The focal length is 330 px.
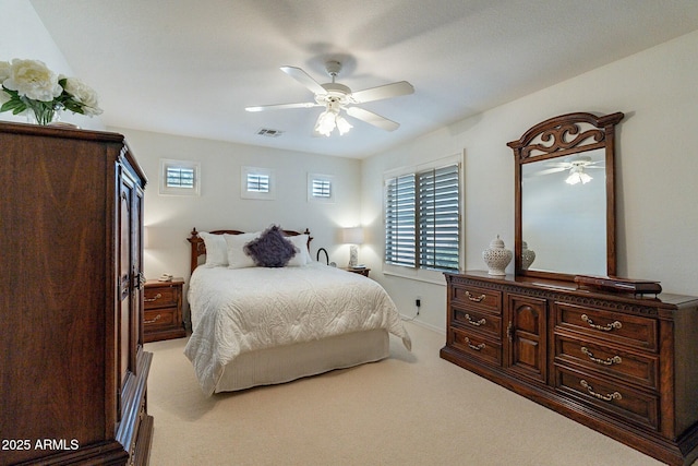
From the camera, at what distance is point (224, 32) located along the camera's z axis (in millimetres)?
2156

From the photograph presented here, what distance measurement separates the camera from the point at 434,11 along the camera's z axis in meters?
1.96

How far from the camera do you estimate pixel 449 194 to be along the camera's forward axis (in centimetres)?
404

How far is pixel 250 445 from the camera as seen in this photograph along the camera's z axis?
6.46 ft

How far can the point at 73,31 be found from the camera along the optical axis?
2160mm

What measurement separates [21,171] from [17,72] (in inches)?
14.6

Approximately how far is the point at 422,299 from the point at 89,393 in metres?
3.94

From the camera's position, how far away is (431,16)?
2016 millimetres

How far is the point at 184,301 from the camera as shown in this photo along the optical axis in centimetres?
449

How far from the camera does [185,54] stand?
7.97ft

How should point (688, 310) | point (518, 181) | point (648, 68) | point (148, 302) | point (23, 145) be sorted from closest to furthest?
point (23, 145), point (688, 310), point (648, 68), point (518, 181), point (148, 302)

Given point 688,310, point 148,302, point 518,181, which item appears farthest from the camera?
point 148,302

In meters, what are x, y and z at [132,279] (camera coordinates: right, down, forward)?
(-0.95, 0.20, 1.42)

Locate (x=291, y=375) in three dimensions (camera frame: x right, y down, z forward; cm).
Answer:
(-50, 124, 282)

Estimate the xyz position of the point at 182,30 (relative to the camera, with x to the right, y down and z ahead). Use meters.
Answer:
(-1.10, -1.34, 2.15)

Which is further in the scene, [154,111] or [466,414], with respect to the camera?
[154,111]

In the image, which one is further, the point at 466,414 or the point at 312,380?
the point at 312,380

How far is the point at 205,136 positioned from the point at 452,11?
3.73 metres

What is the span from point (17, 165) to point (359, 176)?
17.0 feet

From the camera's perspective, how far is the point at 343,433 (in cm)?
209

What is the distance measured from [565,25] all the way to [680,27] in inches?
29.7

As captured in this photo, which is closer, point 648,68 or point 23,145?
point 23,145

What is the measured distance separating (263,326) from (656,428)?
8.52 ft
